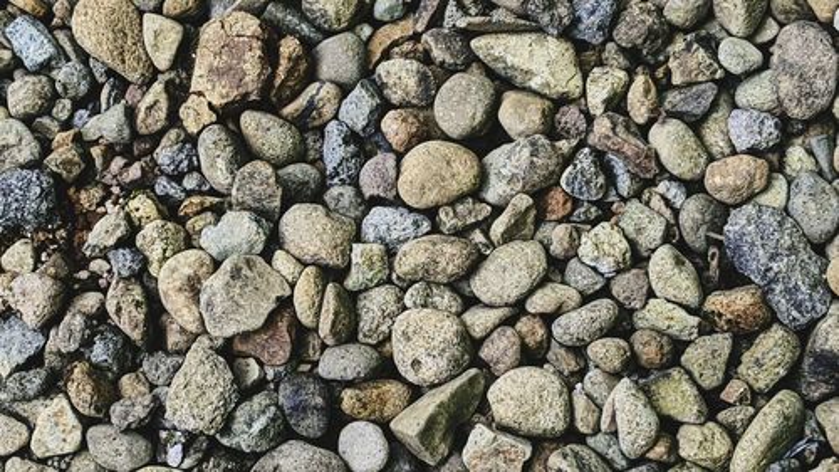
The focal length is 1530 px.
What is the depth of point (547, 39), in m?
0.721
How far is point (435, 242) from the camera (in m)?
0.695
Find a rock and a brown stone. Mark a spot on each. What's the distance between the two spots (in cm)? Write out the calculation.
Rock: pixel (777, 262), depth ≈ 68.4 cm
Brown stone: pixel (230, 59), depth ≈ 71.7 cm
Gap in the image plane ≈ 26.6 cm
Depth gap = 71.7 - 68.4 = 3.3 cm
Total distance = √(gap in the image plane² + depth gap²) = √(26.6² + 3.3²) = 26.8 cm
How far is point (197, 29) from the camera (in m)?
0.748
